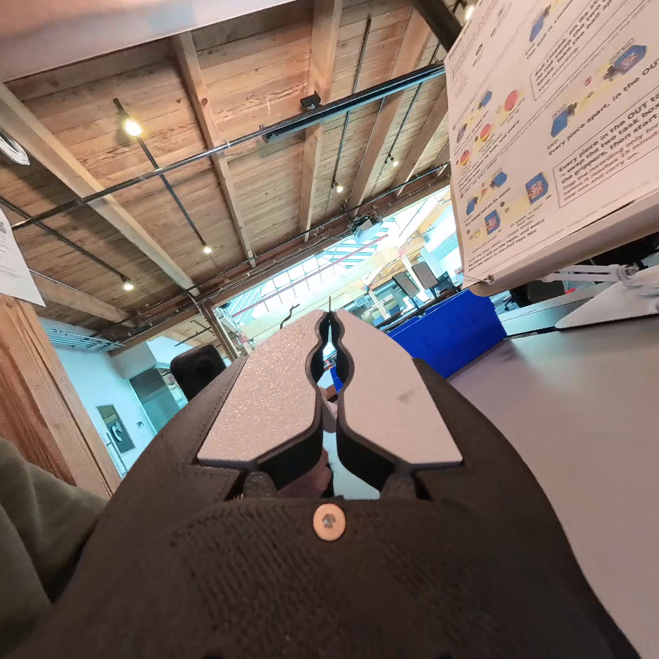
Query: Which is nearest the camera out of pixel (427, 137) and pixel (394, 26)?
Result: I'd say pixel (394, 26).
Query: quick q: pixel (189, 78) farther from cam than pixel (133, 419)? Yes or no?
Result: no
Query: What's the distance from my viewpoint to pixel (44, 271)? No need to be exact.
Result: Pixel (44, 271) sits about 11 ft away.
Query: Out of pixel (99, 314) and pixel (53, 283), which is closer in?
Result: Looks like pixel (53, 283).
